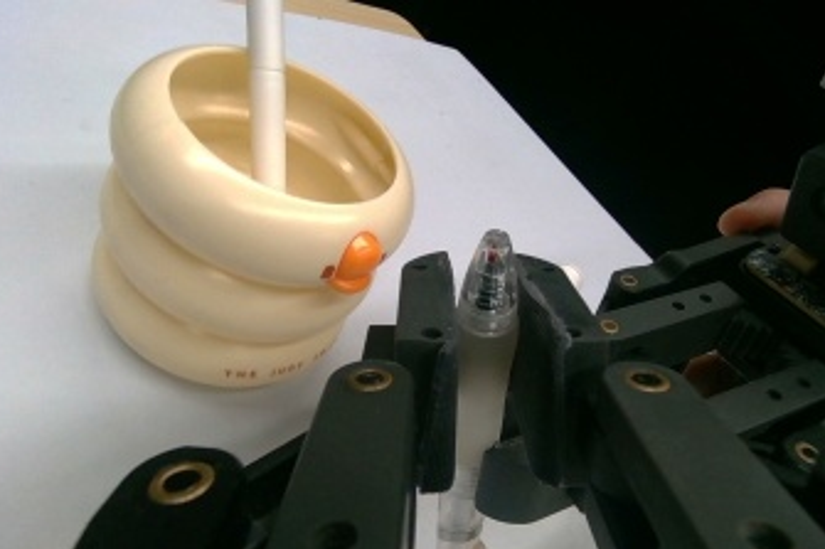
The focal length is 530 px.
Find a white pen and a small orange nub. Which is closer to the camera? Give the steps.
White pen: pixel (488, 318), depth ≈ 9.6 cm
Small orange nub: pixel (360, 257), depth ≈ 16.8 cm
Compare the depths: 9.6 < 16.8
Closer: white pen
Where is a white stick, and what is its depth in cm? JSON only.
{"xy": [264, 72], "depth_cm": 18.8}
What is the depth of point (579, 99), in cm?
82.3
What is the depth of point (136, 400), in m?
0.195
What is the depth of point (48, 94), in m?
0.264
